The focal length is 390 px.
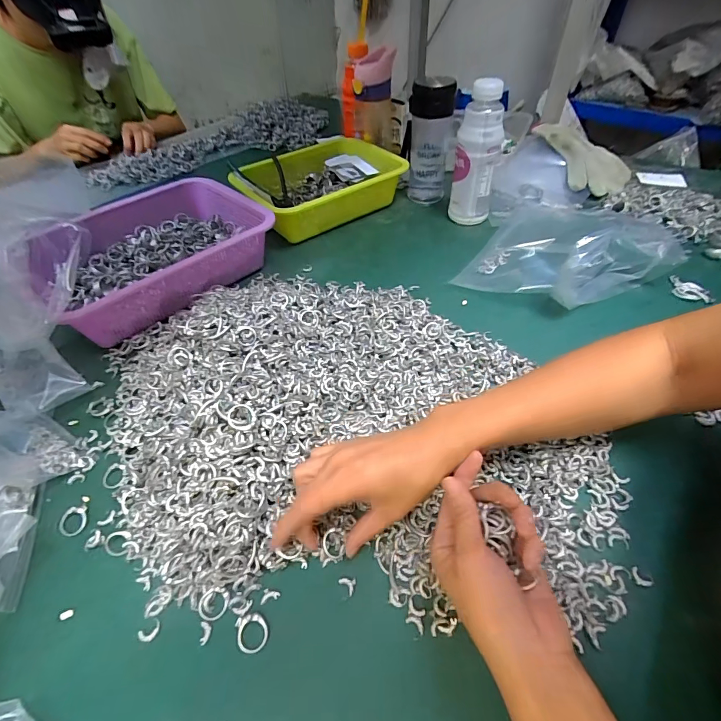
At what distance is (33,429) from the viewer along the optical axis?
1.273 ft

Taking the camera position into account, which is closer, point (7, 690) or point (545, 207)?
point (7, 690)

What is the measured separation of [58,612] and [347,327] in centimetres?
34.3

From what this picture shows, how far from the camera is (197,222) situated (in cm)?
61.5

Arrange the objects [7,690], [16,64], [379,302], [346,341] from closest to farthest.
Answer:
[7,690] < [346,341] < [379,302] < [16,64]

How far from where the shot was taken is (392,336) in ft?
1.457

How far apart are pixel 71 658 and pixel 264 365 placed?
252 millimetres

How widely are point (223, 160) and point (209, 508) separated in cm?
79.9

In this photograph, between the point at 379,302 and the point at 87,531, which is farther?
the point at 379,302

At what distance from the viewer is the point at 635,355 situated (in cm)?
30.3

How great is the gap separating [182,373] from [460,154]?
0.504 m

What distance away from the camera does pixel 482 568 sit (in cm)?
23.1

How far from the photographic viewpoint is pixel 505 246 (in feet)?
1.926

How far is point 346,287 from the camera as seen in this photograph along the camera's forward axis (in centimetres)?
54.3

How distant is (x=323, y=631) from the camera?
276mm

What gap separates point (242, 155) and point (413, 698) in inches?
38.04

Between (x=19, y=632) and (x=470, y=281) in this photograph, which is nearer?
(x=19, y=632)

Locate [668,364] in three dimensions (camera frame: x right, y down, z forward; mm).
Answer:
(234, 3, 295)

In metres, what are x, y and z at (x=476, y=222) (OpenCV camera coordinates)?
(0.194, -0.231, 0.651)

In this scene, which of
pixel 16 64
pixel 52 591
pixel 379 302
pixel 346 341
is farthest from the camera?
pixel 16 64

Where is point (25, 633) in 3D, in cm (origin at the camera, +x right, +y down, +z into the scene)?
(-24.2, 19.7, 28.1)

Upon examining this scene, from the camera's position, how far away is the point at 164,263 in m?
0.535

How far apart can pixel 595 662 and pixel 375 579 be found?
0.500 feet
